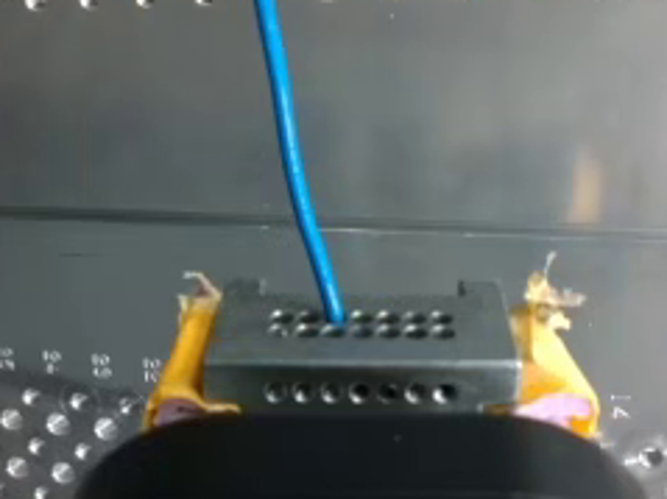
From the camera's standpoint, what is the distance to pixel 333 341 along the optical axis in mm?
113

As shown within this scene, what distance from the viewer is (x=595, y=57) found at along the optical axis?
25.3 cm

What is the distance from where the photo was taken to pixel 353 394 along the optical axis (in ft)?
0.365

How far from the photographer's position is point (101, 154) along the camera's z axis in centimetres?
31.1

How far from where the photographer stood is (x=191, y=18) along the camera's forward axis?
290mm

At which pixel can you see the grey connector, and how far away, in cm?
(353, 369), 10.8 cm

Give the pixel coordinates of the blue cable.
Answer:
[286,115]

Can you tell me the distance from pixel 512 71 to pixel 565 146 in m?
0.028

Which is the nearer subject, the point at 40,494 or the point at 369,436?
the point at 369,436

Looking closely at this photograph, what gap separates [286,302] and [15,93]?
22.9 cm

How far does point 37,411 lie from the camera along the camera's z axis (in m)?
0.343

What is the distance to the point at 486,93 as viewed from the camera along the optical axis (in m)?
0.265

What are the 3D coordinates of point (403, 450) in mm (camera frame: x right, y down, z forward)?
(7, 20, 84)

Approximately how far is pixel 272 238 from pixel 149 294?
5.5 cm

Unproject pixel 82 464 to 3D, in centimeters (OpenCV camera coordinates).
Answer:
(-10.2, 8.7, 34.2)

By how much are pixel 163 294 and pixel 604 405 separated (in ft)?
0.534

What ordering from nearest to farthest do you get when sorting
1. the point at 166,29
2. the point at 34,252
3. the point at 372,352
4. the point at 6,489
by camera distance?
the point at 372,352
the point at 166,29
the point at 34,252
the point at 6,489

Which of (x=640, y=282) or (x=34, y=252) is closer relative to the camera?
(x=640, y=282)

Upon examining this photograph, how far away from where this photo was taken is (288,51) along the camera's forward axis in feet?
0.925
